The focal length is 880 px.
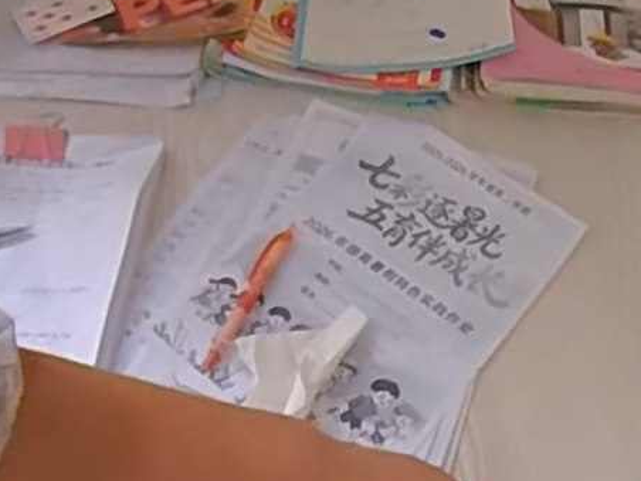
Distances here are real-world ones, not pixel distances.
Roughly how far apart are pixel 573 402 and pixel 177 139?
0.398m

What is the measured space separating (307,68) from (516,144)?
205 mm

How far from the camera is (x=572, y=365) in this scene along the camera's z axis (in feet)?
2.108

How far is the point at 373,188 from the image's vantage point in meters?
0.739

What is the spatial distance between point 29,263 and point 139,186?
0.103 meters

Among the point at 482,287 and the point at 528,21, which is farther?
the point at 528,21

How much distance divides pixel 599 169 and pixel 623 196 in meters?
0.034

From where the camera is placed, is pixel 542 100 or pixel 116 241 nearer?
pixel 116 241

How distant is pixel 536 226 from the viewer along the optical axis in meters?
0.712

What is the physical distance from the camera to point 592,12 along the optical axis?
814 mm

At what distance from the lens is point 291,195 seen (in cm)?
73.9

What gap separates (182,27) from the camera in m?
0.822

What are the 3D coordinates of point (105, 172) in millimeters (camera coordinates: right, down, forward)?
(-177, -57, 738)

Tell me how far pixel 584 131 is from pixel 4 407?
571 millimetres

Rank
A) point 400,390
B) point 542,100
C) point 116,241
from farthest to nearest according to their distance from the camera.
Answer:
point 542,100 > point 116,241 > point 400,390

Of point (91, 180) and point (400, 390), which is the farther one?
point (91, 180)

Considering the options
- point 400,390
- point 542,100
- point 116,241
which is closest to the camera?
point 400,390

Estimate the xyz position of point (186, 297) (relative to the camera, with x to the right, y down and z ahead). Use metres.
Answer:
(-0.101, 0.042, 0.679)

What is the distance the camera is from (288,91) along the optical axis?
0.798 m

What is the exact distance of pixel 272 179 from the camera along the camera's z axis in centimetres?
74.9

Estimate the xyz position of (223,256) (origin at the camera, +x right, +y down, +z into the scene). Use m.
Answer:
(-0.076, 0.011, 0.702)

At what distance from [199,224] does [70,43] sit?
252mm

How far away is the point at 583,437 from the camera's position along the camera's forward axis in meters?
0.611
